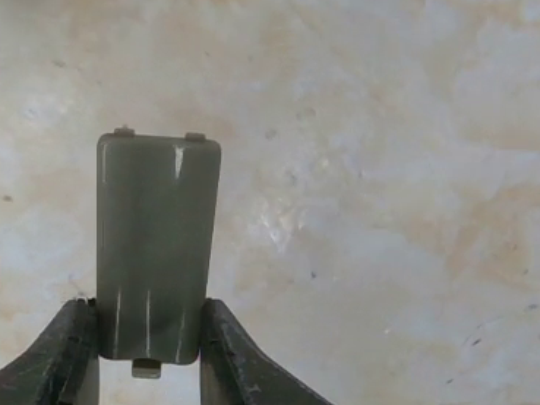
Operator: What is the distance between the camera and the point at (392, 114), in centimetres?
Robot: Somewhere near 23 cm.
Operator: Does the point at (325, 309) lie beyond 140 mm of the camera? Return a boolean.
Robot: True
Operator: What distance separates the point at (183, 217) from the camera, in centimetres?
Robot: 13 cm, roughly.
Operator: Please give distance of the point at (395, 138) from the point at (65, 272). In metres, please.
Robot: They're about 0.13 m apart.
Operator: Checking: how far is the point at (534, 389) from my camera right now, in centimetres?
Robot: About 26 cm from the camera.
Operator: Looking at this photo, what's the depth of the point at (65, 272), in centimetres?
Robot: It's roughly 23 cm from the lens.
